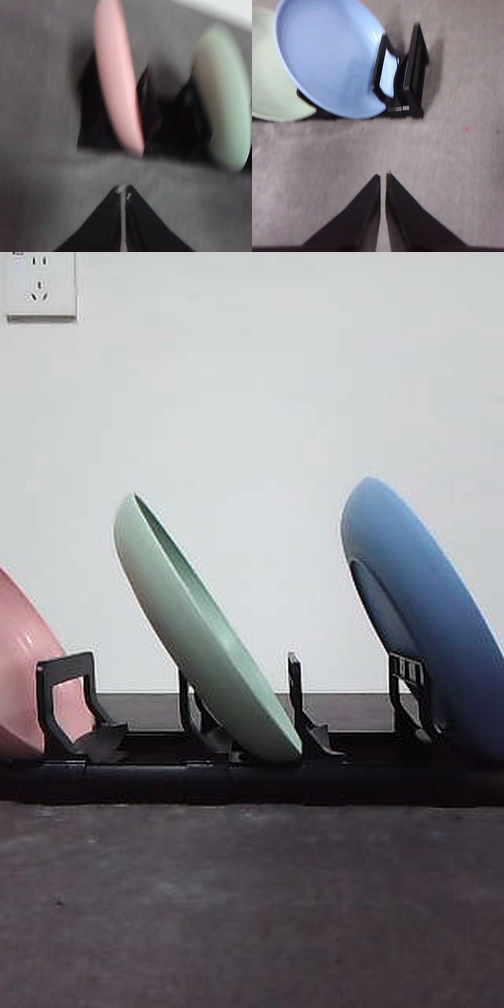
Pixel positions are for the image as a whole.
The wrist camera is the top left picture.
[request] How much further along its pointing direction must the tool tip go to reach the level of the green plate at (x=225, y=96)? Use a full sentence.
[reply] Along where the gripper points, the separation between its tips and the green plate at (x=225, y=96) is 8.3 inches.
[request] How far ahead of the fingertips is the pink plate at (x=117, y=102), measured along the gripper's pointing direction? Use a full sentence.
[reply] The fingertips would draw even with the pink plate at (x=117, y=102) after a forward move of 6.7 inches.
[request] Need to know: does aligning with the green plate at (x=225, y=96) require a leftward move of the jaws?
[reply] no
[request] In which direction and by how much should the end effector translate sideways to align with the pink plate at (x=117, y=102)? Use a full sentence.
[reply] The side offset from the fingertips to the pink plate at (x=117, y=102) works out to 0.3 inches to the left.
